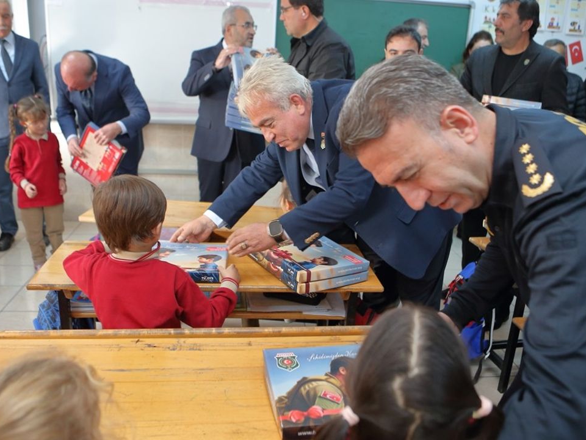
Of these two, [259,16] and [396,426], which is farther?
[259,16]

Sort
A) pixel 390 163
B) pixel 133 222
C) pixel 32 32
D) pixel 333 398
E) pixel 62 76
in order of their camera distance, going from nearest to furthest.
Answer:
1. pixel 390 163
2. pixel 333 398
3. pixel 133 222
4. pixel 62 76
5. pixel 32 32

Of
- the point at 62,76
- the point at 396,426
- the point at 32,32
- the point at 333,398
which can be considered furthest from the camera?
the point at 32,32

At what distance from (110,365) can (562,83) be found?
3332 millimetres

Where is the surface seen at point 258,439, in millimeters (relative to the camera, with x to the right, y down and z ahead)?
(-73, 464, 1113)

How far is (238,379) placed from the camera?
1.31 m

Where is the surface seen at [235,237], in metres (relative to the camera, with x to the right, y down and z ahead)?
(-0.22, 0.07, 2.02)

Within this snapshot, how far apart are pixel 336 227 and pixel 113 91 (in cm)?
274

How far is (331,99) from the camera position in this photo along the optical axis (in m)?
2.13

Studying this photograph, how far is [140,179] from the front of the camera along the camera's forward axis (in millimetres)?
1777

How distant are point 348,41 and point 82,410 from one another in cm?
508

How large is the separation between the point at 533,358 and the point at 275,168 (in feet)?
5.73

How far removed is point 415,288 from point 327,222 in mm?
595

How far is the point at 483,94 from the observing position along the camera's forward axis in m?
3.71

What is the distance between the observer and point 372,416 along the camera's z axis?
83 centimetres

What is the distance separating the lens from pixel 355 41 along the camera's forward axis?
5356 mm

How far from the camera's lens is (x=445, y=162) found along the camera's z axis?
38.3 inches

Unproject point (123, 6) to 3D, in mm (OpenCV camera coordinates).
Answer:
(-1601, -2015, 4942)

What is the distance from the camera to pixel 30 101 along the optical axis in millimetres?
3802

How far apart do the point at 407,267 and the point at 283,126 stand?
759 millimetres

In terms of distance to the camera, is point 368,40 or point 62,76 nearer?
point 62,76

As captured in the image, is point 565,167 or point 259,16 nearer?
point 565,167

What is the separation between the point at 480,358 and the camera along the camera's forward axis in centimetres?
286
